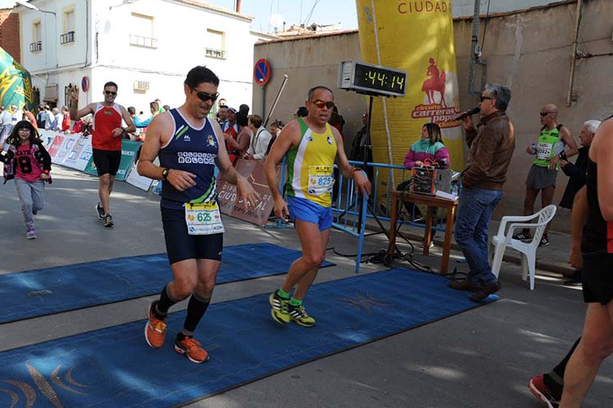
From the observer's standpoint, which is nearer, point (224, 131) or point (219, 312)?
point (219, 312)

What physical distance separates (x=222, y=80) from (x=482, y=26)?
21777mm

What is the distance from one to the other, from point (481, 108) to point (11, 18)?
35.7 meters

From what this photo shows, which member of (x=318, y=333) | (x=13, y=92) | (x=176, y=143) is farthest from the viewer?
(x=13, y=92)

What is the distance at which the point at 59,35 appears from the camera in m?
27.2

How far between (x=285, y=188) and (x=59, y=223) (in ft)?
16.4

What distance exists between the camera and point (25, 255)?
6.07 m

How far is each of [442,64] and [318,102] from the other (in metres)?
5.56

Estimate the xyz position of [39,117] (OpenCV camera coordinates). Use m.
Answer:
(-11.09, -3.61, 21.21)

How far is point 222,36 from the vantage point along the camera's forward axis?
29676 mm

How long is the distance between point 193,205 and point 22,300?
89.1 inches

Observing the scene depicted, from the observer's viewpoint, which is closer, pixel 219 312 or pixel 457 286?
pixel 219 312

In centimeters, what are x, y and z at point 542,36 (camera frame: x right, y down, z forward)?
(409, -290, 886)

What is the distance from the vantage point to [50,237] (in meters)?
6.97

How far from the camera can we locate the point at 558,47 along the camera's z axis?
8.68 meters

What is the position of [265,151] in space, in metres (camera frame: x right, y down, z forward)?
(-0.78, -1.00, 9.65)

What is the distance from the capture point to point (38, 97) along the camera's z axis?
1144 inches

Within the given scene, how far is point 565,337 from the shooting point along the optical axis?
4.51 m

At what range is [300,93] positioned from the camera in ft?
42.2

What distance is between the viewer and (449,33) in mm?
9209

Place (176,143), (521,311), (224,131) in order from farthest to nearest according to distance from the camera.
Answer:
(224,131) > (521,311) > (176,143)

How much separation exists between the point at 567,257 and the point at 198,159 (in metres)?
5.66
